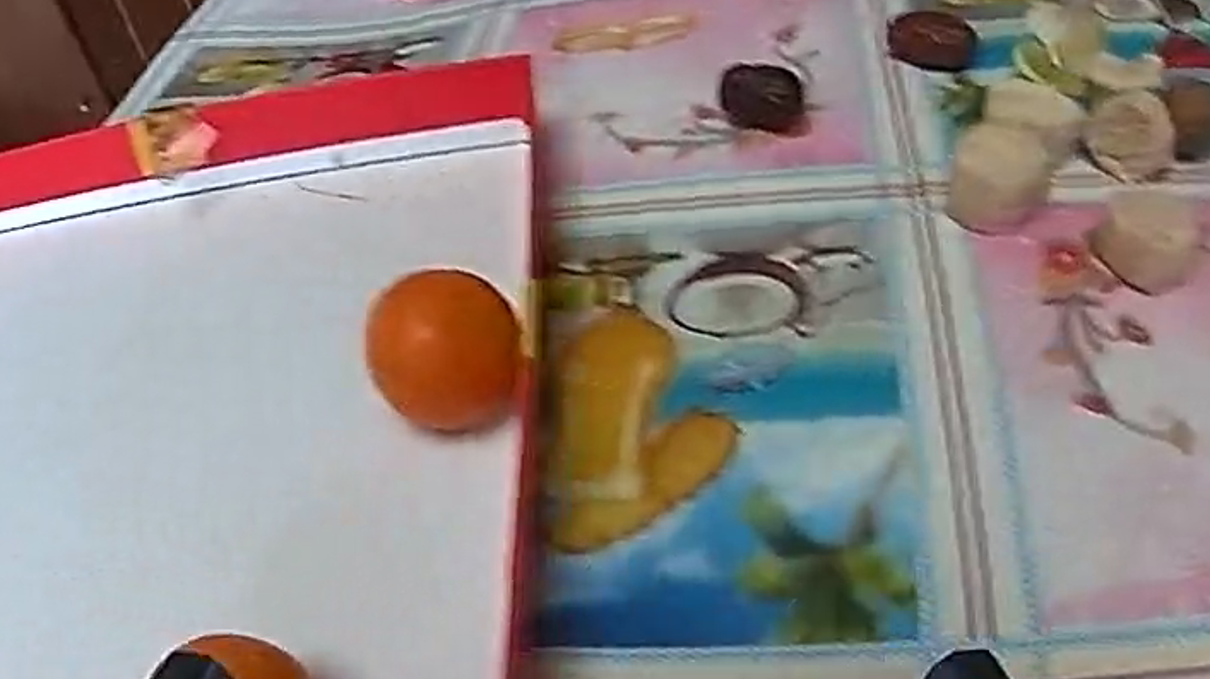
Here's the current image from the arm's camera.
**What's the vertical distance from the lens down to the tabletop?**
16.4 cm.

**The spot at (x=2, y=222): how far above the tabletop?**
1.9 cm.

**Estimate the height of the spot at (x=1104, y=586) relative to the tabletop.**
0.0 cm.

